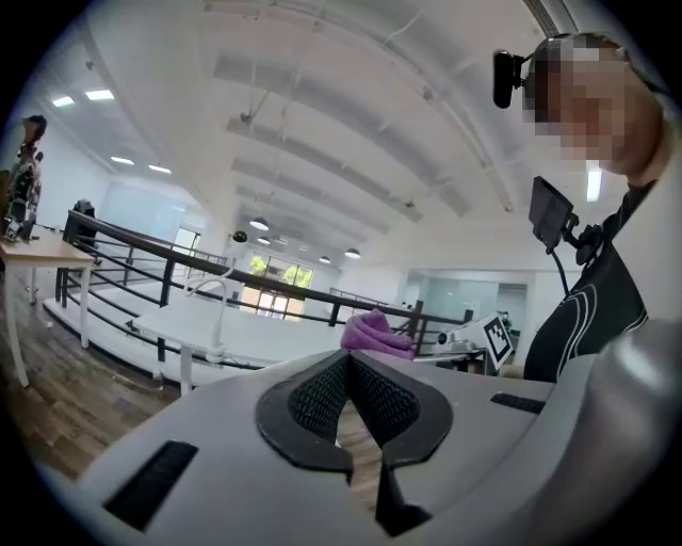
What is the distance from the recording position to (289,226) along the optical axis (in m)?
7.133

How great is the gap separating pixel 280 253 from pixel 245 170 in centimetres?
423.6

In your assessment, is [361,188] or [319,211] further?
[319,211]

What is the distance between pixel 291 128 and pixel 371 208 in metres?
3.309

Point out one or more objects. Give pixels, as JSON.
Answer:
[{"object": "black railing", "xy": [160, 249]}]

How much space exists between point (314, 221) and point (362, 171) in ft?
11.617

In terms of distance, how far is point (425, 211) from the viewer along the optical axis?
436.3 centimetres

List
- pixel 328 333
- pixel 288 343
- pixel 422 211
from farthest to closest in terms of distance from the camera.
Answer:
pixel 422 211
pixel 328 333
pixel 288 343

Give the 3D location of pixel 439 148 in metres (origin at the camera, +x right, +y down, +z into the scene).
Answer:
(1.614, -2.151, 2.181)

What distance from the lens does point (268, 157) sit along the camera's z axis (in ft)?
11.478

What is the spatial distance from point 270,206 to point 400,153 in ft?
17.139

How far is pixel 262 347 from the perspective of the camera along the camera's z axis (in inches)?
25.87

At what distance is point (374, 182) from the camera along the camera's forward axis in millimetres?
3879

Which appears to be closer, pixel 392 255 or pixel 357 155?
pixel 357 155

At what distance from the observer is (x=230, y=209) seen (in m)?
5.430

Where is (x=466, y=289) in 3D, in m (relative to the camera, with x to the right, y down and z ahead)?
(4.106, 0.616, 4.815)

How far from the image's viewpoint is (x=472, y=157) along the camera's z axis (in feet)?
6.553

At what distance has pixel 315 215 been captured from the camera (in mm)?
6234
